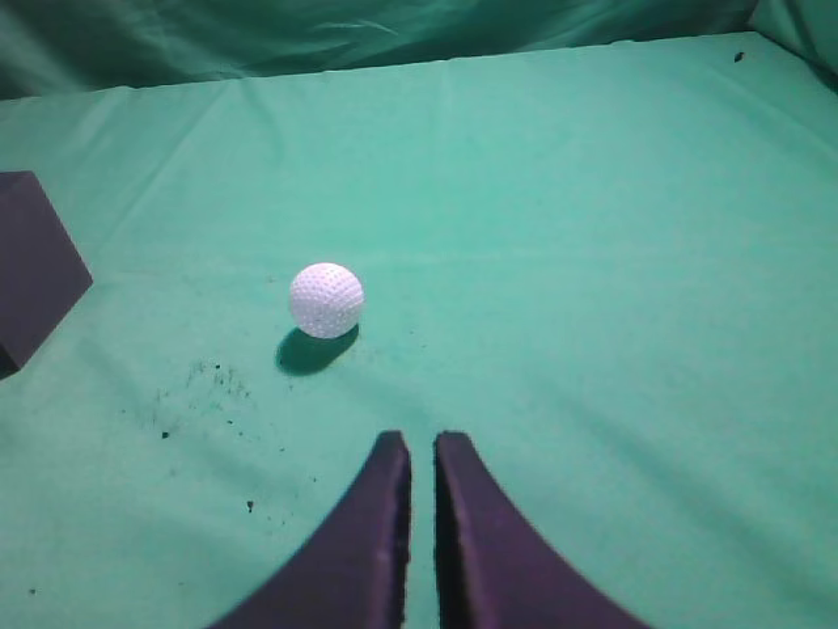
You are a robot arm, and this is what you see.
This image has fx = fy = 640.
**Question:** How far ahead of the fingertips, in the direction they point, is the ball near [326, 299]?
Options: 613 millimeters | 351 millimeters | 200 millimeters | 115 millimeters
**Answer:** 200 millimeters

**Question:** How much do the fingers need to go left or right to get in line with the ball near [326, 299]?
Options: left by 42 millimeters | right by 42 millimeters
**Answer:** left by 42 millimeters

